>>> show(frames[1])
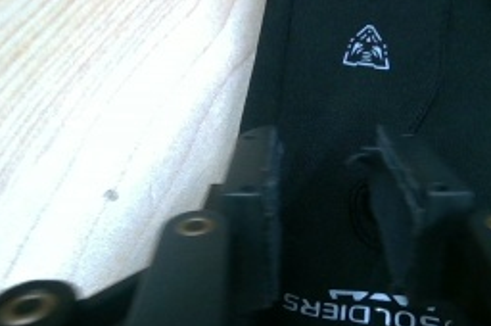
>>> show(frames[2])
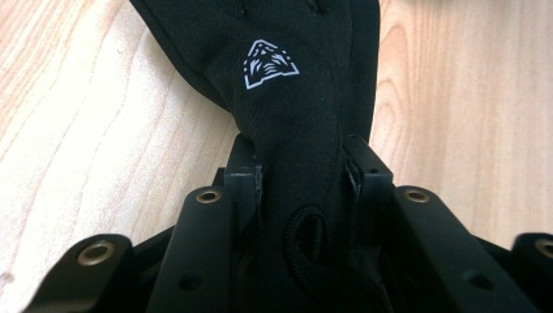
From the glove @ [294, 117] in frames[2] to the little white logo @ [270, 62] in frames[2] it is 0.021 m.
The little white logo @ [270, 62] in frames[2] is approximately 0.016 m in width.
